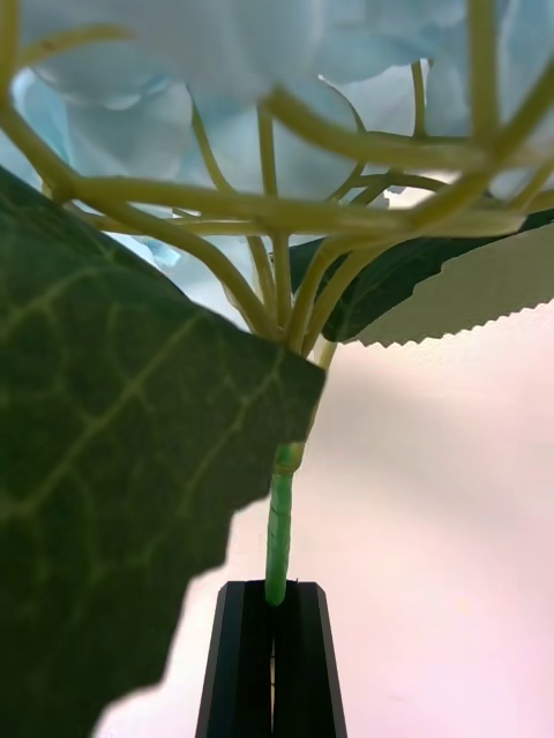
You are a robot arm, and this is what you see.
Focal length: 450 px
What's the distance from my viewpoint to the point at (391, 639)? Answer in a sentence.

Measured from the camera, the point at (391, 639) is 38.1 cm away.

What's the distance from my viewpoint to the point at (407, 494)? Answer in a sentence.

Measured from the camera, the point at (407, 494) is 35.7 cm away.

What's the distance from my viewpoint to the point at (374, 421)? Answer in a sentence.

Measured from the camera, the point at (374, 421) is 34.8 cm away.

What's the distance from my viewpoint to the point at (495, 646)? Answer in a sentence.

Measured from the camera, the point at (495, 646) is 37.5 cm away.

